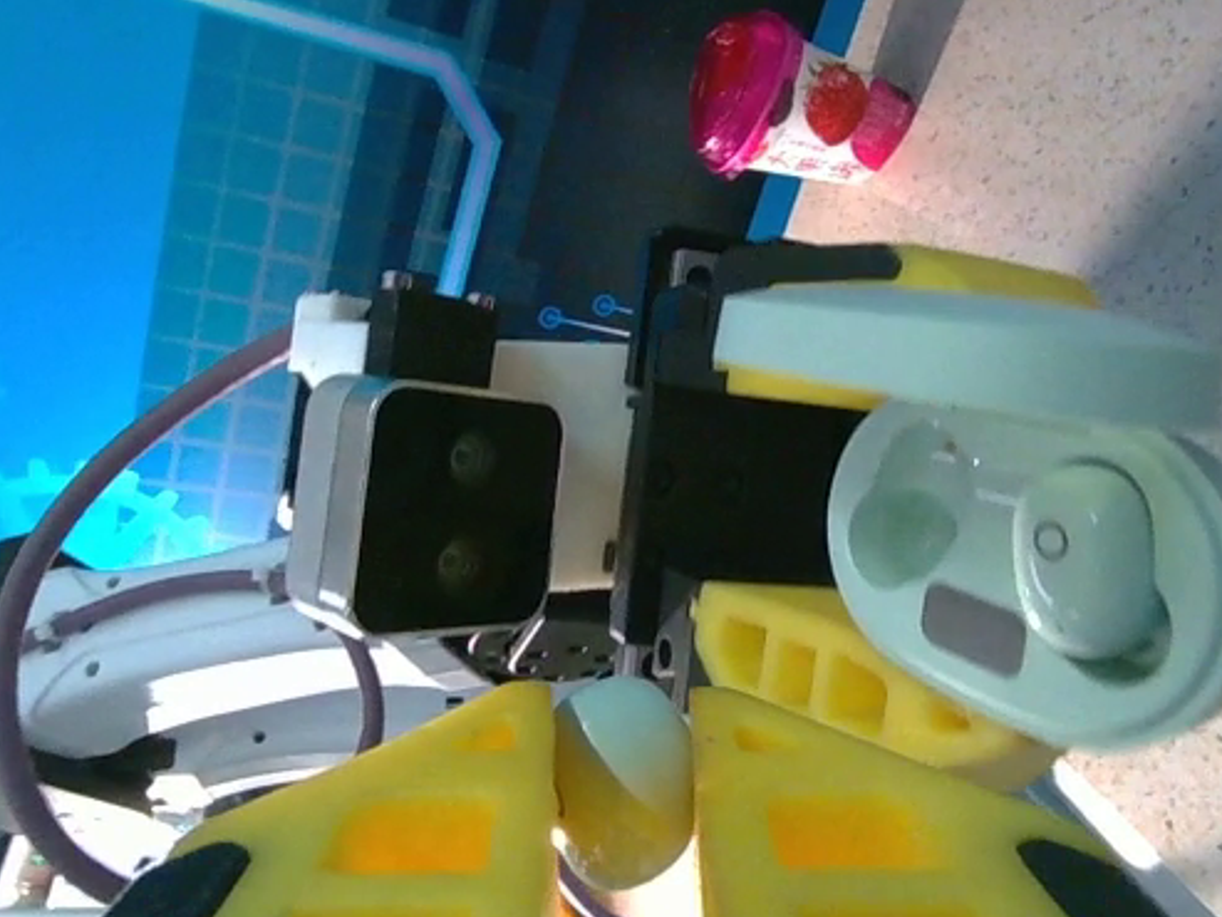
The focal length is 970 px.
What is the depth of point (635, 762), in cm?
8.3
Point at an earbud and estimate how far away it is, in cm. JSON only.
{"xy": [1081, 524], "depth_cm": 10.6}
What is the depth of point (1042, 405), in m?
0.087
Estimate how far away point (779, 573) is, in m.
0.199
